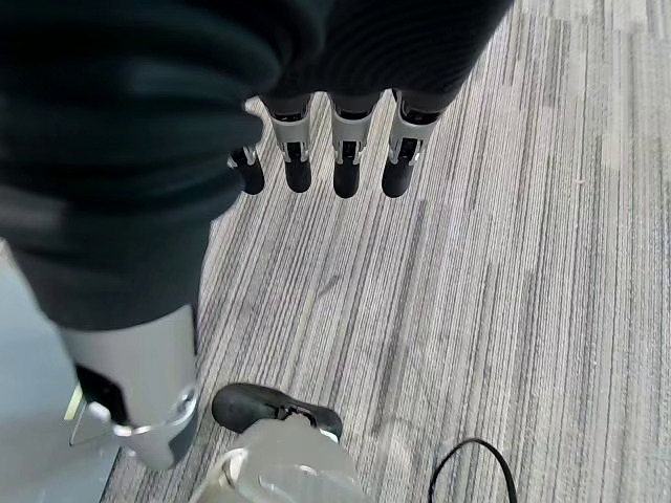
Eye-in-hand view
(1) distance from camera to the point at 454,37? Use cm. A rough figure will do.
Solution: 7
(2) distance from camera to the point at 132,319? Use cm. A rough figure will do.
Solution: 6
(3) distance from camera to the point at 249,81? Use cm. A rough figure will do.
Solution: 6
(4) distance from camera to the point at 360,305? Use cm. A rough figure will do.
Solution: 50
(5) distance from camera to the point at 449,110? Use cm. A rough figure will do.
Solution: 58
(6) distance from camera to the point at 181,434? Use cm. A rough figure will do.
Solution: 10
